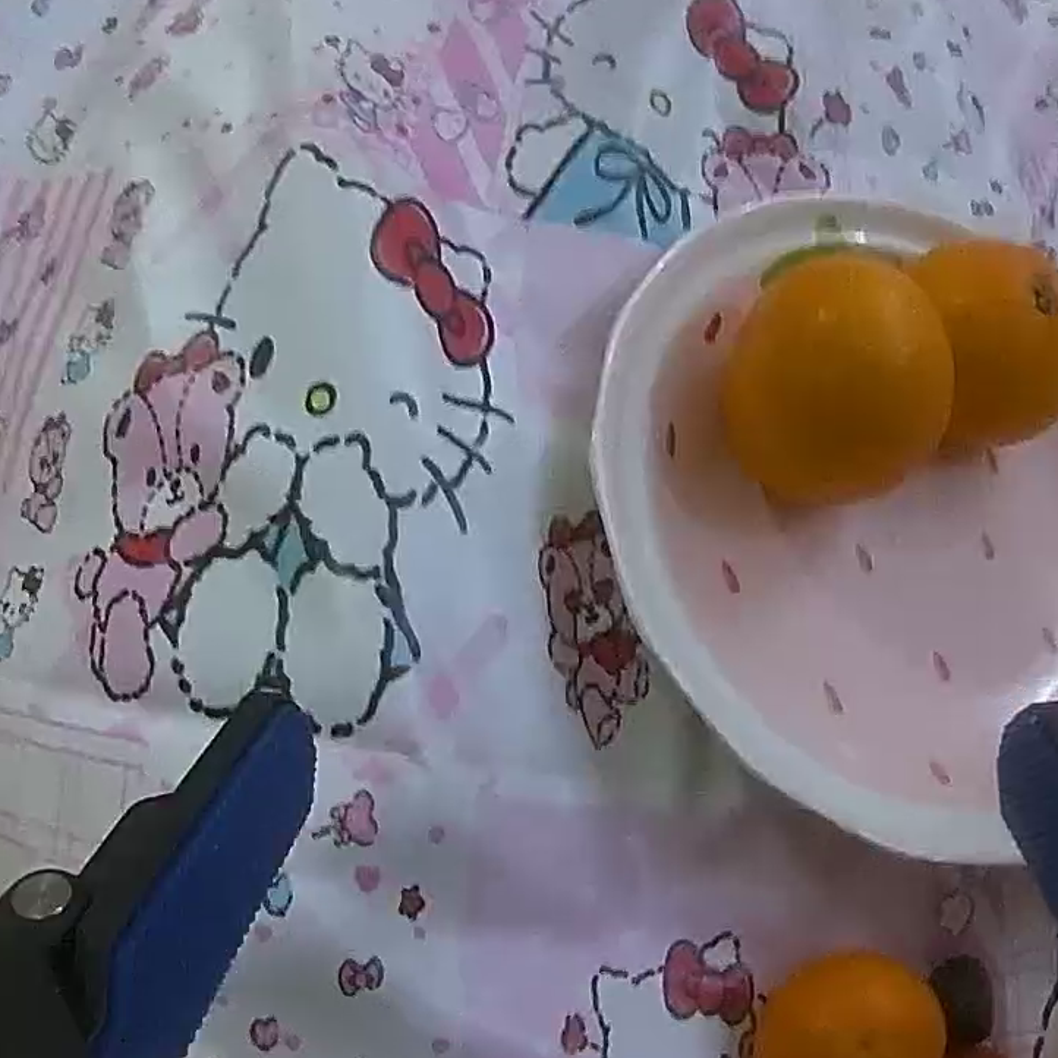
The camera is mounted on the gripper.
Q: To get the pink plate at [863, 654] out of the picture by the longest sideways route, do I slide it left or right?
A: left
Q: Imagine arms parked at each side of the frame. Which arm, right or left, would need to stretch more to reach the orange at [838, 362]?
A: left
